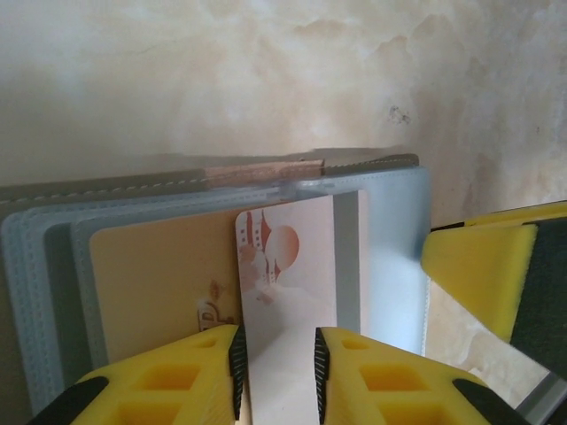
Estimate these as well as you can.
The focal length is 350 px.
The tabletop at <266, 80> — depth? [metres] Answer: 0.106 metres
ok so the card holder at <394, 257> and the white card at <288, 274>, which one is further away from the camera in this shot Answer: the card holder
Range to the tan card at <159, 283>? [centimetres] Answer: 8.2 centimetres
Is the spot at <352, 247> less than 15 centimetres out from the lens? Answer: yep
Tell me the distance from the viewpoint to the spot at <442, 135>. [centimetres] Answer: 16.5 centimetres
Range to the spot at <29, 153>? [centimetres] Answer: 7.4 centimetres
